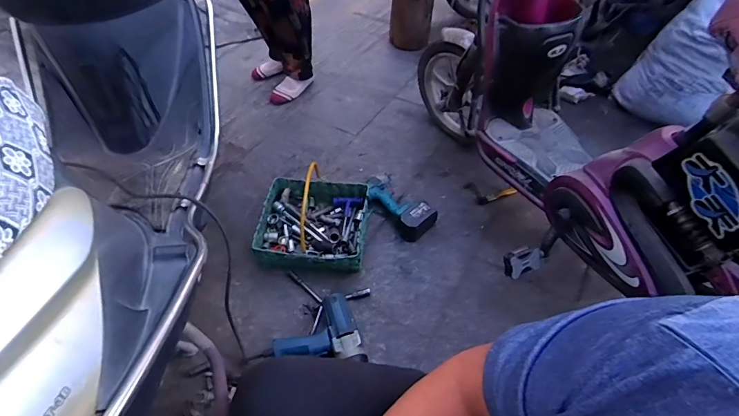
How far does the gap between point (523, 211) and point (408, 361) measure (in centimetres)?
64.0

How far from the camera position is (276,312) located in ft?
3.57

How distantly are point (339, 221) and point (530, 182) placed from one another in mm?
579

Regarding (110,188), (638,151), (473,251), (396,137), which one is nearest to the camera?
(638,151)

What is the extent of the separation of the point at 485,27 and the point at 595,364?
94.7cm

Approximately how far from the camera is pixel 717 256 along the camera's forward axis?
27.67 inches

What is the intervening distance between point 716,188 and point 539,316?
574mm

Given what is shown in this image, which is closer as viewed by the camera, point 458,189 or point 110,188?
point 110,188

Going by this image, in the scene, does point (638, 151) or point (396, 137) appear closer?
point (638, 151)

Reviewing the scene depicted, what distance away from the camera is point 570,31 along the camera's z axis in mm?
995

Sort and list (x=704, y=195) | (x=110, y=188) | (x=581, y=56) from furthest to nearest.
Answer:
(x=581, y=56), (x=110, y=188), (x=704, y=195)

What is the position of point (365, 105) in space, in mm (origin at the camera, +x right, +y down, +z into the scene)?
(-20, -453, 1737)

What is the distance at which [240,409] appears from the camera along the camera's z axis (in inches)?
19.38

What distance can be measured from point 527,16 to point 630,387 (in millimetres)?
1096

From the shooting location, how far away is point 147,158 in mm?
1034

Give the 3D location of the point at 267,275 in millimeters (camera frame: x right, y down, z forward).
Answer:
(-301, 199, 1162)

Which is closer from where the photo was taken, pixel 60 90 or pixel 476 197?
pixel 60 90

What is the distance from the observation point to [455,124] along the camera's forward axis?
1.52m

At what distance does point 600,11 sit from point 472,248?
1753mm

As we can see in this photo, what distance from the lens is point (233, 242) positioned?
1.22 metres

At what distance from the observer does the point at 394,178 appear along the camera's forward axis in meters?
1.43

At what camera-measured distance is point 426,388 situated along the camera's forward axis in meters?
0.45

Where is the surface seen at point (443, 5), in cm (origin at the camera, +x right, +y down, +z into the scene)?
(41.6, -113.2, 220.2)
